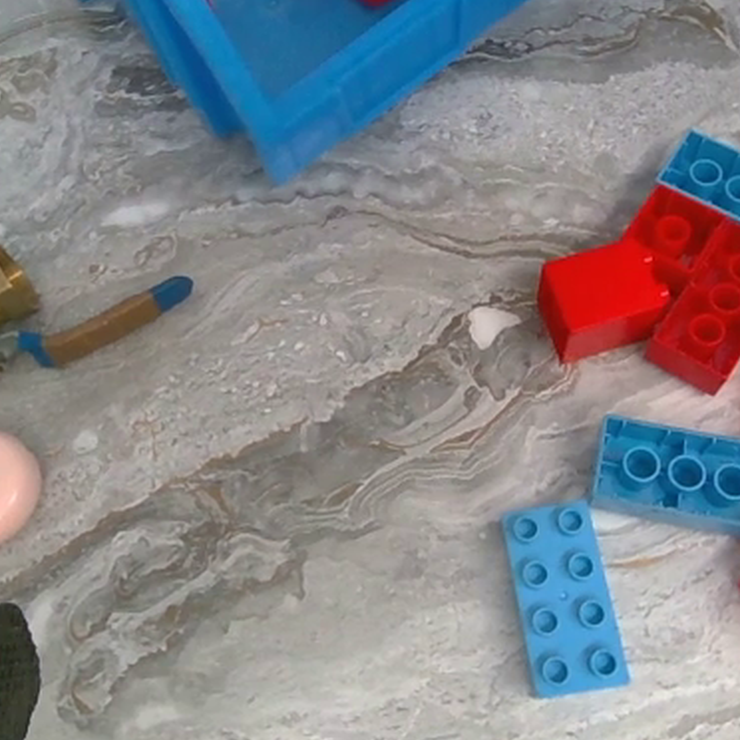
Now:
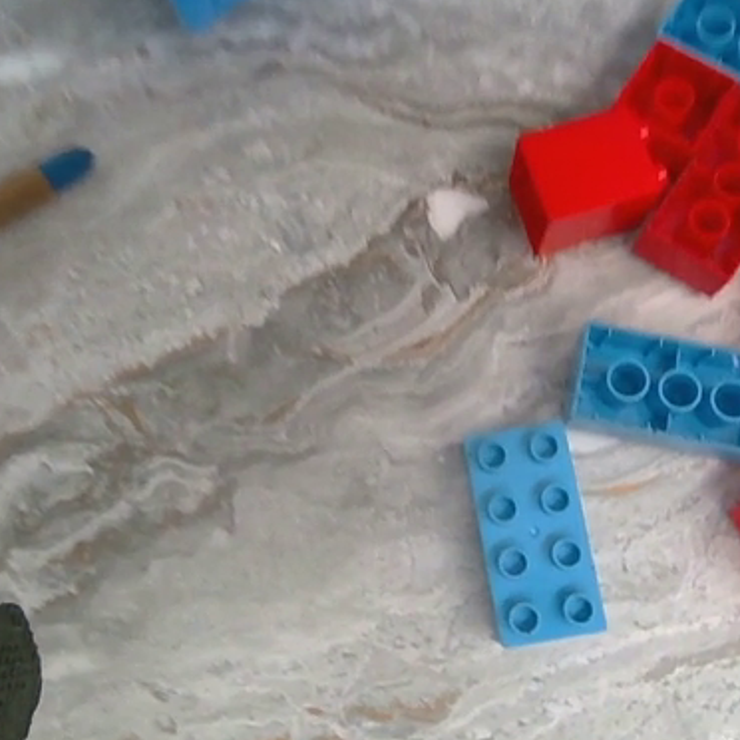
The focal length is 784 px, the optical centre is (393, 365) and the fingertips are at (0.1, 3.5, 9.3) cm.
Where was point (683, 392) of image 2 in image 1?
[690, 475]
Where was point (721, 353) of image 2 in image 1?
[721, 441]
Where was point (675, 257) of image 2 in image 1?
[680, 362]
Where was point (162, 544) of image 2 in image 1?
[240, 608]
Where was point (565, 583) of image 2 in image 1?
[592, 641]
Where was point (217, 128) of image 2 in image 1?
[293, 259]
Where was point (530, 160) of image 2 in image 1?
[553, 282]
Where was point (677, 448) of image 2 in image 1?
[690, 526]
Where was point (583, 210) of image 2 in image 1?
[599, 323]
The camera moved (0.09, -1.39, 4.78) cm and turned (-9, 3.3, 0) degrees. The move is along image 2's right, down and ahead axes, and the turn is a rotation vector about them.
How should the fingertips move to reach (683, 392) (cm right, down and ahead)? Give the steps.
Same point in image 1: (690, 475)
Lens distortion: small
Without the rotation = (690, 475) rotated by (9, -3.3, 0) degrees = (637, 350)
Shift in x = 637 − 683 = -46 px
Pixels from centre = 637 − 393 = 244 px
Depth = (focal length × move right − pixels from centre × move ahead) / shift = (784 × 0.09 − 244 × 4.78) / (-46) = (70.56 − 1166.32) / (-46) = -1095.76 / (-46) = 23.8 cm
Right of the camera = (x − centre x) × depth / focal length = (683 − 393) × 23.8 / 784 = 8.8 cm
Down from the camera = (y − centre y) × depth / focal length = (392 − 365) × 23.8 / 784 = 0.8 cm
Offset = (right, down, depth) − fingertips = (8.8, 0.8, 23.8) − (0.1, 3.5, 9.3) = (8.7, -2.7, 14.5) cm
Between the fingers? no
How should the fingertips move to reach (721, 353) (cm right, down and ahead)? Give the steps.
Same point in image 1: (721, 441)
Lens distortion: small
Without the rotation = (721, 441) rotated by (9, -3.3, 0) degrees = (668, 317)
Shift in x = 668 − 721 = -53 px
Pixels from centre = 668 − 393 = 275 px
Depth = (focal length × move right − pixels from centre × move ahead) / shift = (784 × 0.09 − 275 × 4.78) / (-53) = (70.56 − 1314.5) / (-53) = -1243.94 / (-53) = 23.5 cm
Right of the camera = (x − centre x) × depth / focal length = (721 − 393) × 23.5 / 784 = 9.8 cm
Down from the camera = (y − centre y) × depth / focal length = (353 − 365) × 23.5 / 784 = -0.4 cm
Offset = (right, down, depth) − fingertips = (9.8, -0.4, 23.5) − (0.1, 3.5, 9.3) = (9.7, -3.9, 14.2) cm
Between the fingers? no
